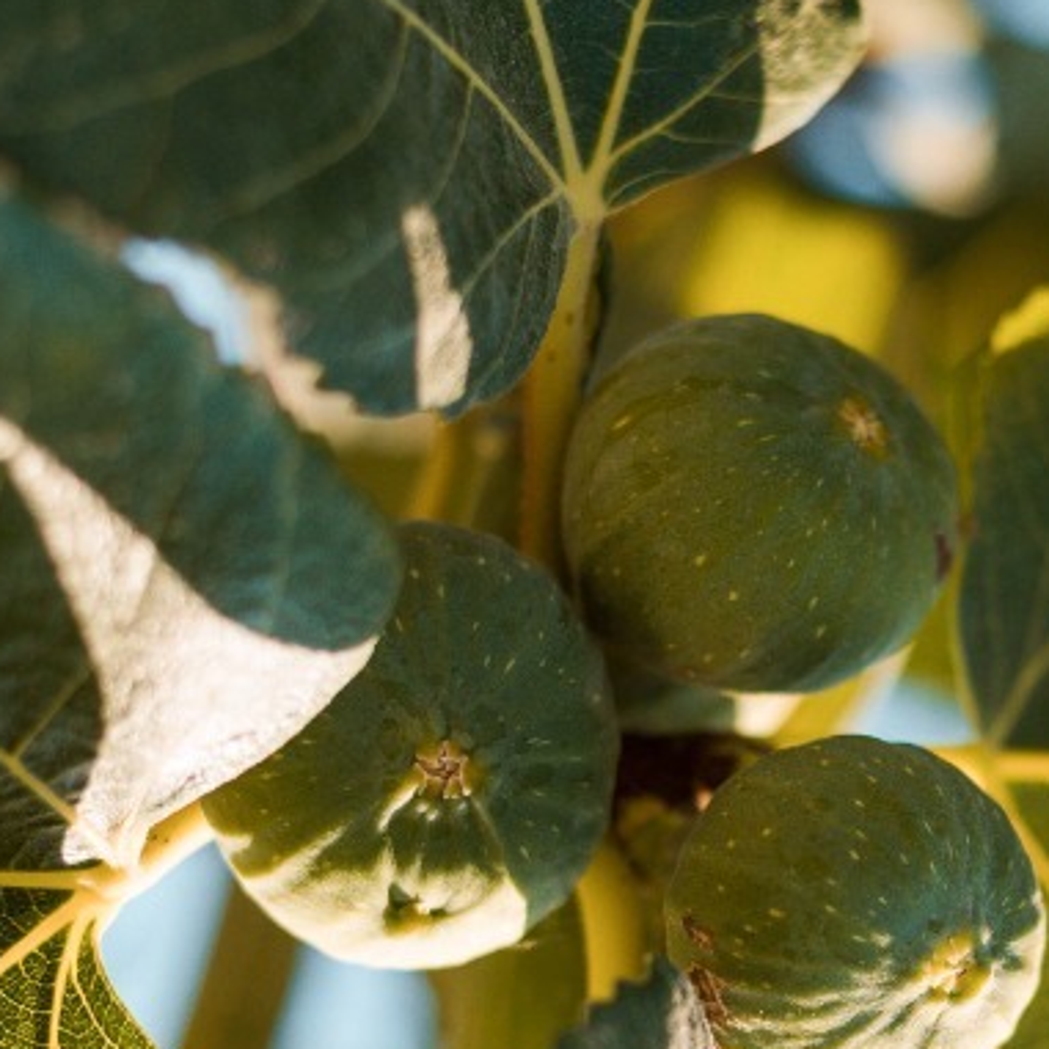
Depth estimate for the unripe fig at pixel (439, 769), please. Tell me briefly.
10.7 in.
